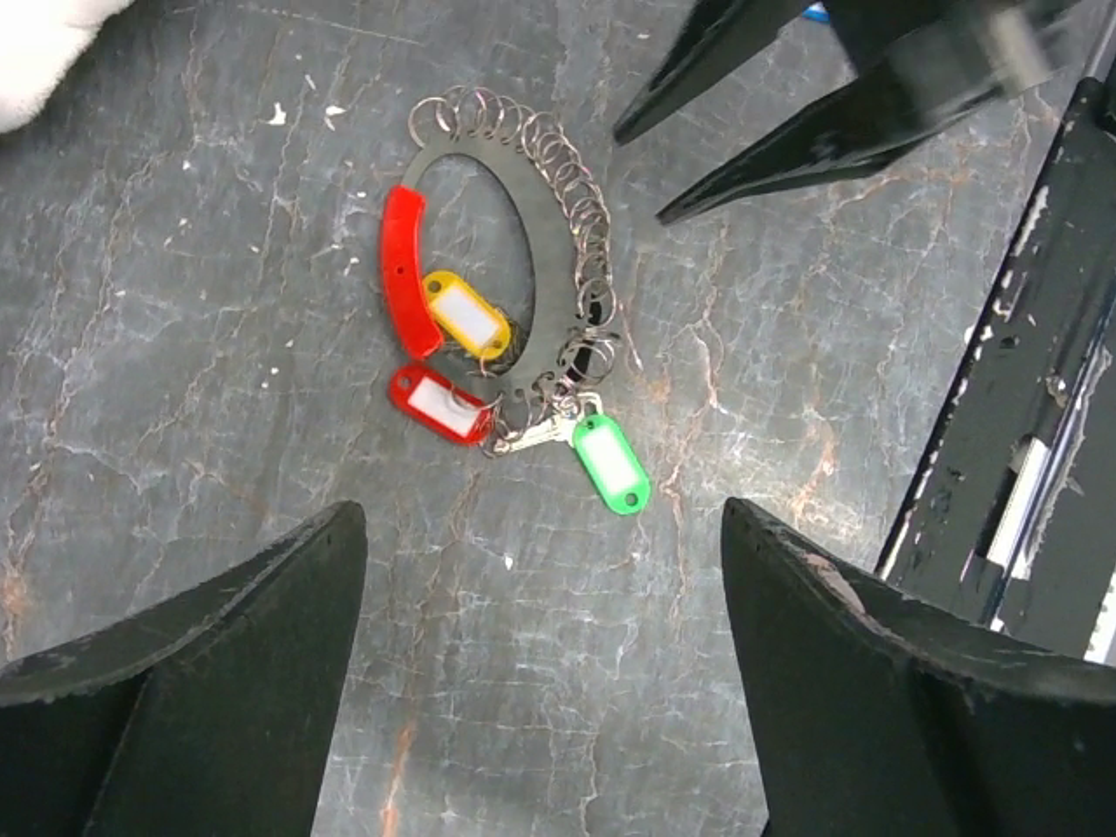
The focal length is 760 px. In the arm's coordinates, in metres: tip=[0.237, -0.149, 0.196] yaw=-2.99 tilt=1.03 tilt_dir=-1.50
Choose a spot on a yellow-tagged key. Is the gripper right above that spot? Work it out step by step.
Yellow-tagged key: pixel (468, 318)
Spot straight below the gripper: (487, 524)
Error right in the picture ≈ -0.009 m
Error up in the picture ≈ 0.091 m
Picture right, in the arm's axes = (cos(yaw), sin(yaw)) = (cos(-2.99), sin(-2.99)) = (-0.989, -0.151)
Picture up, in the arm's axes = (-sin(yaw), cos(yaw)) = (0.151, -0.989)
Move = error right * picture right + error up * picture up = -0.009 * (-0.989, -0.151) + 0.091 * (0.151, -0.989) = (0.023, -0.089) m
New position = tip + move = (0.237, -0.149) + (0.023, -0.089) = (0.260, -0.238) m
Length of the move = sqrt(0.023^2 + (-0.089)^2) = 0.092 m
Lined up (within 0.02 m)? 0.092 >= 0.02, so no
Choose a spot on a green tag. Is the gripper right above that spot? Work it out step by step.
Green tag: pixel (600, 443)
Spot straight below the gripper: (487, 524)
Error right in the picture ≈ 0.050 m
Error up in the picture ≈ 0.036 m
Picture right, in the arm's axes = (cos(yaw), sin(yaw)) = (cos(-2.99), sin(-2.99)) = (-0.989, -0.151)
Picture up, in the arm's axes = (-sin(yaw), cos(yaw)) = (0.151, -0.989)
Move = error right * picture right + error up * picture up = 0.050 * (-0.989, -0.151) + 0.036 * (0.151, -0.989) = (-0.044, -0.043) m
New position = tip + move = (0.237, -0.149) + (-0.044, -0.043) = (0.193, -0.192) m
Length of the move = sqrt((-0.044)^2 + (-0.043)^2) = 0.062 m
Lined up (within 0.02 m)? 0.062 >= 0.02, so no
